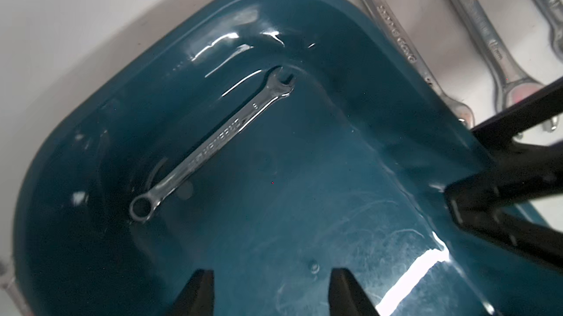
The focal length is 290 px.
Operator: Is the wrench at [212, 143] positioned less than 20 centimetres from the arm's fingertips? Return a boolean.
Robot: true
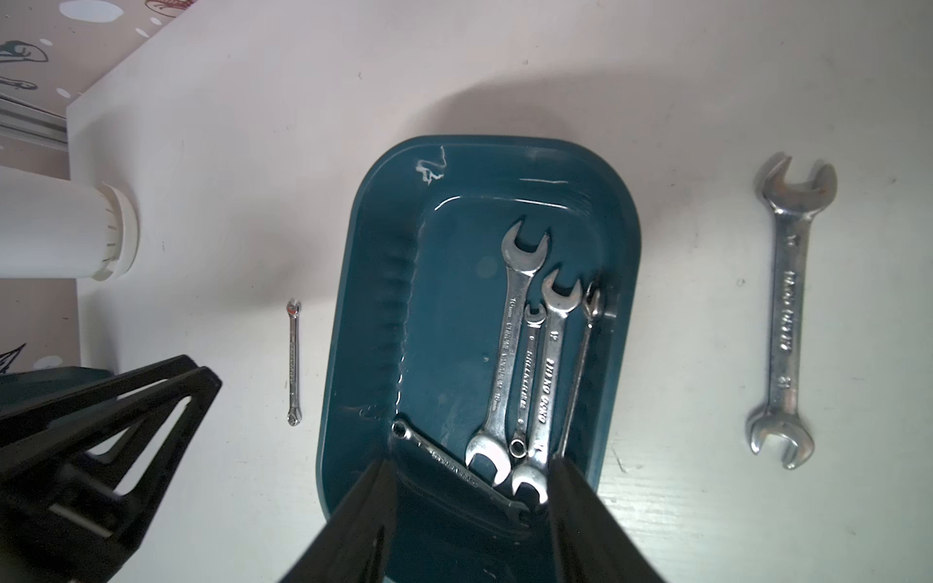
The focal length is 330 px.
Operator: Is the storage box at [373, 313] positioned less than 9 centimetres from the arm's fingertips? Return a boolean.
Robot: false
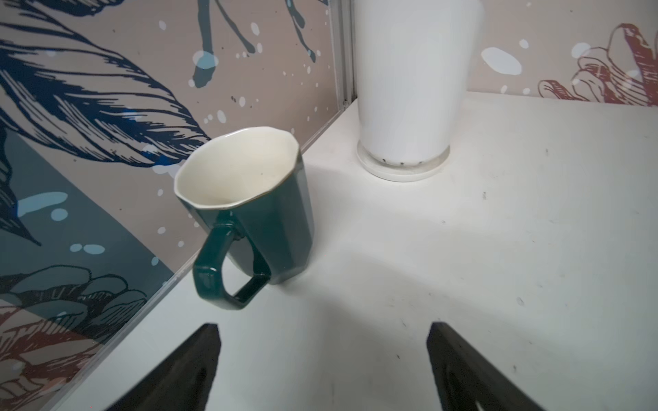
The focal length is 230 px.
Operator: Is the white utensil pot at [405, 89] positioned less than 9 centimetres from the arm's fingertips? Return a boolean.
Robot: false
